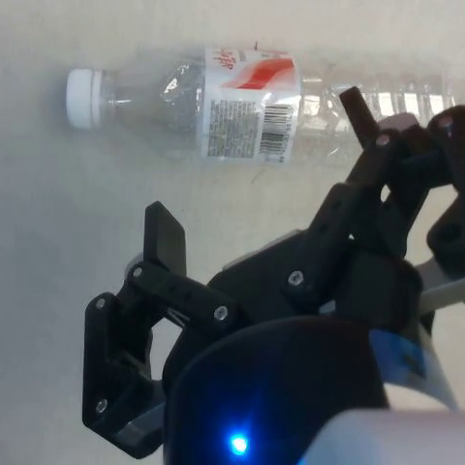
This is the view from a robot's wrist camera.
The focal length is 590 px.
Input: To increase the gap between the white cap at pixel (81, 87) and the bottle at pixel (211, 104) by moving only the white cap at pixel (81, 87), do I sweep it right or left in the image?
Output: left
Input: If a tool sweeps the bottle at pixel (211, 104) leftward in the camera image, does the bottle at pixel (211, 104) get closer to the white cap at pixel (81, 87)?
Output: yes
